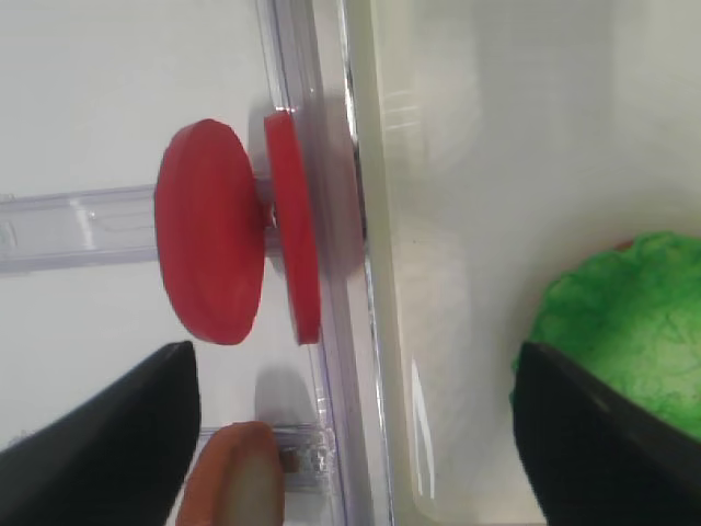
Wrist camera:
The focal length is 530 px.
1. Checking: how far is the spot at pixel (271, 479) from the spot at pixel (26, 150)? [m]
About 0.187 meters.
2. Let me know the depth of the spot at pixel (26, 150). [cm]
About 24.5 centimeters.
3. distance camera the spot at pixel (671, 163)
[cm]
About 21.6 centimeters.
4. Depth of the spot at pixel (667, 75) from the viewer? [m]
About 0.207 meters.
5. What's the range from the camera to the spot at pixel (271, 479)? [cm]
About 25.0 centimeters.
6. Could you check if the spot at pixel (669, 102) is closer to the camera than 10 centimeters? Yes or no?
No.
